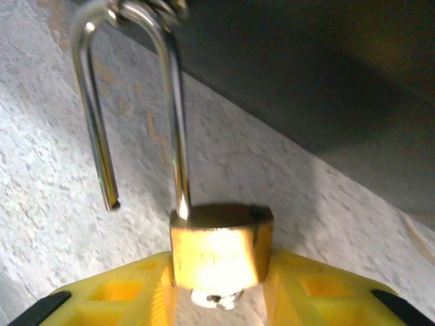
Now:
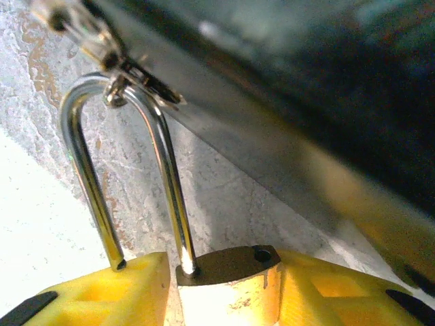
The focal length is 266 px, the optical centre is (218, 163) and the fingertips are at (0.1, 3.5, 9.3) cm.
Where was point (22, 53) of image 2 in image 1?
[40, 18]
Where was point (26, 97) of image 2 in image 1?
[54, 60]
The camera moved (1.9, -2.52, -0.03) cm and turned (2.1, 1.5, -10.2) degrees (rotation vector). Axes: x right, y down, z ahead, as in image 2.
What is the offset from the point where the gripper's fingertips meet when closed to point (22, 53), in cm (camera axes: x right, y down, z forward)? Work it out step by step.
In image 1: (40, 18)
Lens distortion: small
Without the rotation = (40, 18) rotated by (-2.1, -1.5, 10.2) degrees = (61, -1)
Parallax in y = -1 - 53 = -54 px
Pixels from centre = -1 - 163 = -164 px
Depth = (focal length * move down - pixels from centre * move ahead) / parallax = (266 * (-2.52) - (-164) * (-0.03)) / (-54) = (-670.32 - 4.92) / (-54) = -675.24 / (-54) = 12.5 cm
Right of the camera = (x - centre x) * depth / focal length = (22 - 218) * 12.5 / 266 = -9.2 cm
Down from the camera = (y - centre y) * depth / focal length = (53 - 163) * 12.5 / 266 = -5.2 cm
Offset = (right, down, depth) - fingertips = (-9.2, -5.2, 12.5) - (0.1, 3.5, 9.3) = (-9.3, -8.7, 3.2) cm
If I closed now, would that point be between the fingertips? no
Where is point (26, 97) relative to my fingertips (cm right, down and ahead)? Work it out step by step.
In image 1: (54, 60)
Lens distortion: small
Without the rotation = (54, 60) rotated by (-2.1, -1.5, 10.2) degrees = (67, 42)
Parallax in y = 42 - 97 = -55 px
Pixels from centre = 42 - 163 = -121 px
Depth = (focal length * move down - pixels from centre * move ahead) / parallax = (266 * (-2.52) - (-121) * (-0.03)) / (-55) = (-670.32 - 3.63) / (-55) = -673.95 / (-55) = 12.3 cm
Right of the camera = (x - centre x) * depth / focal length = (26 - 218) * 12.3 / 266 = -8.9 cm
Down from the camera = (y - centre y) * depth / focal length = (97 - 163) * 12.3 / 266 = -3.1 cm
Offset = (right, down, depth) - fingertips = (-8.9, -3.1, 12.3) - (0.1, 3.5, 9.3) = (-9.0, -6.6, 3.0) cm
If I closed now, would that point be between the fingertips? no
